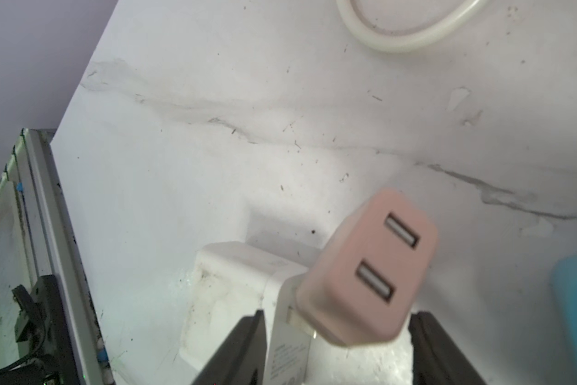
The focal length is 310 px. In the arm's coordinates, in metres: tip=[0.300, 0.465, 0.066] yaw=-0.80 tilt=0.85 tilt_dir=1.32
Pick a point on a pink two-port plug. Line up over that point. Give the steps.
Pink two-port plug: at (367, 276)
Going straight down, the gripper lands at: (335, 331)
Offset right in the picture ~ 0.013 m
Offset up in the picture ~ 0.016 m
Picture right, in the arm's axes = (cos(yaw), sin(yaw)) = (cos(-0.80), sin(-0.80)) = (0.697, -0.717)
Picture up, in the arm's axes = (-sin(yaw), cos(yaw)) = (0.717, 0.697)
Move = offset right * picture right + offset up * picture up = 0.013 * (0.697, -0.717) + 0.016 * (0.717, 0.697) = (0.021, 0.002) m
New position = tip + move = (0.300, 0.465) + (0.021, 0.002) = (0.321, 0.467) m
Distance to move = sqrt(0.021**2 + 0.002**2) = 0.021 m
Lined up before moving (within 0.02 m)? 0.021 >= 0.02, so no
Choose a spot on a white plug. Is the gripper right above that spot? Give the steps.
White plug: at (242, 281)
Going straight down, the gripper lands at: (335, 331)
Offset right in the picture ~ -0.057 m
Offset up in the picture ~ 0.008 m
Picture right, in the arm's axes = (cos(yaw), sin(yaw)) = (cos(-0.80), sin(-0.80)) = (0.697, -0.717)
Picture up, in the arm's axes = (-sin(yaw), cos(yaw)) = (0.717, 0.697)
Move = offset right * picture right + offset up * picture up = -0.057 * (0.697, -0.717) + 0.008 * (0.717, 0.697) = (-0.034, 0.046) m
New position = tip + move = (0.300, 0.465) + (-0.034, 0.046) = (0.266, 0.511) m
Distance to move = sqrt((-0.034)**2 + 0.046**2) = 0.057 m
Lined up (within 0.02 m)? 0.057 >= 0.02, so no
